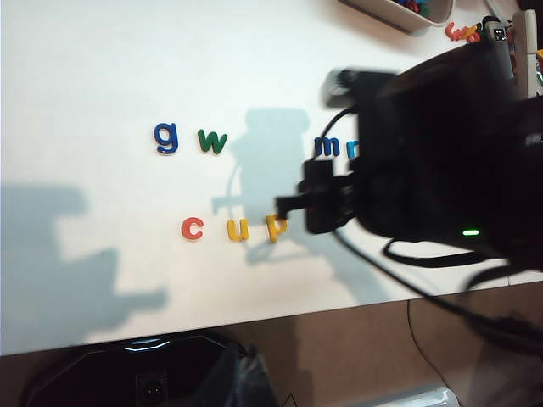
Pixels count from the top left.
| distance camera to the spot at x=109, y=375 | 83.5 centimeters |
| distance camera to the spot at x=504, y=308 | 151.5 centimeters |
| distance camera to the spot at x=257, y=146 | 45.0 centimeters |
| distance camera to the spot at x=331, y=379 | 114.2 centimeters |
